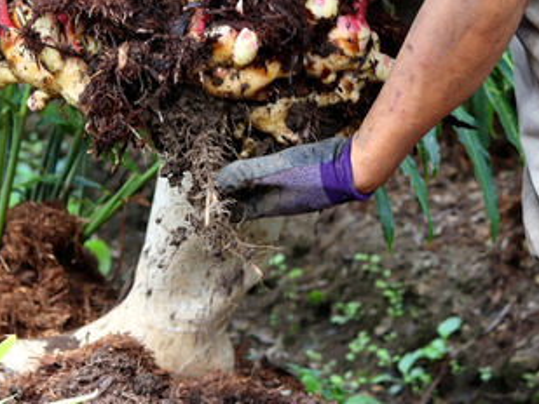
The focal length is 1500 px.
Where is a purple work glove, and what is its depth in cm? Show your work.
Position in the image: (292, 181)
Edges: (222, 192), (351, 169)
Size in the image = sqrt((351 - 222)^2 + (192 - 169)^2) = 131 px
Physical size: about 11.7 cm
Depth = focal length * physical size / size in the image = 1500 * 11.7 / 131 = 134.0 cm
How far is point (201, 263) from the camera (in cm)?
160.8
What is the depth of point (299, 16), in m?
1.317
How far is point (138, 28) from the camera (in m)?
1.308
